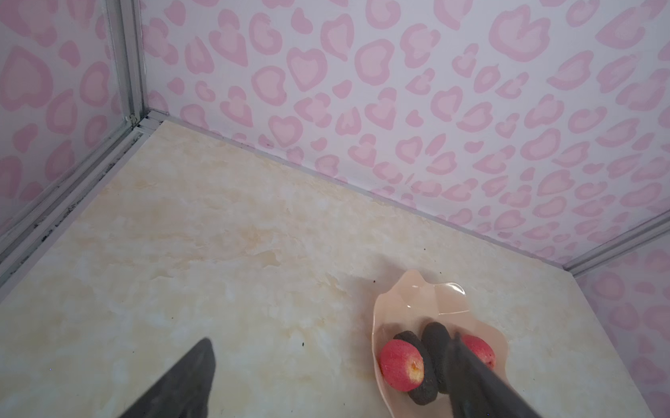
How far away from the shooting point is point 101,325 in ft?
0.99

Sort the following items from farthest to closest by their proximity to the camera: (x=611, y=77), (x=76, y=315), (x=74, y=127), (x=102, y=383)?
1. (x=611, y=77)
2. (x=74, y=127)
3. (x=76, y=315)
4. (x=102, y=383)

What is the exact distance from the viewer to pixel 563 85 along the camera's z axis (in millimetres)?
477

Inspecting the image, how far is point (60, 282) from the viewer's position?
0.31m

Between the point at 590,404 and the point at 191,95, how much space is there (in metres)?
0.95

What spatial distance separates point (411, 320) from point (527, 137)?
416mm

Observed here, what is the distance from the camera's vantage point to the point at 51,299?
0.30 meters

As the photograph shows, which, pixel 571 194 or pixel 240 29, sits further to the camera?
pixel 571 194

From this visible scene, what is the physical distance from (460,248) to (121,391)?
0.65 metres

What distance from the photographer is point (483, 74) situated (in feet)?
1.55

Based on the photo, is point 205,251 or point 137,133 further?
point 137,133

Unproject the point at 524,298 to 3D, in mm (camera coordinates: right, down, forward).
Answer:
(438, 192, 638)

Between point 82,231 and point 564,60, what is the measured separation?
0.77m

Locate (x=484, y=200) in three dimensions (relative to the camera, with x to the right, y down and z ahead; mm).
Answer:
(366, -22, 670)

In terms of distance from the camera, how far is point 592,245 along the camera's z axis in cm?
75.9

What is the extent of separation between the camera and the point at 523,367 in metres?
0.52

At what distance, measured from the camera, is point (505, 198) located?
66.3 centimetres

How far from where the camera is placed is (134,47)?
0.45 meters

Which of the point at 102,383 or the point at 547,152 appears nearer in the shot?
the point at 102,383

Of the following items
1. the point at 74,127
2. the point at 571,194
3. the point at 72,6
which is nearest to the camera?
the point at 72,6

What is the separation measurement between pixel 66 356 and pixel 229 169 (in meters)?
0.33

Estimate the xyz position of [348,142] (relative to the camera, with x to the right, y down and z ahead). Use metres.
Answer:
(0.028, -0.135, 0.579)

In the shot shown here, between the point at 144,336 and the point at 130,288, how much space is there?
0.06 metres
